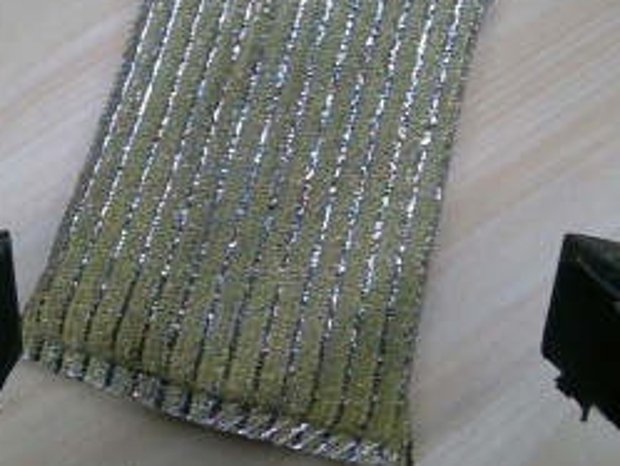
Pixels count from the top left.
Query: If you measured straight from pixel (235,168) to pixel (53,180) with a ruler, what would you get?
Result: 0.050 m
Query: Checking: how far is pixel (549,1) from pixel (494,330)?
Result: 0.094 m
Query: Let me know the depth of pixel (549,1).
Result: 0.161 m
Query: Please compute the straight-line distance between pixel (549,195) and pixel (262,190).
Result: 0.075 m
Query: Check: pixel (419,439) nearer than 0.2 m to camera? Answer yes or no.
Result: yes
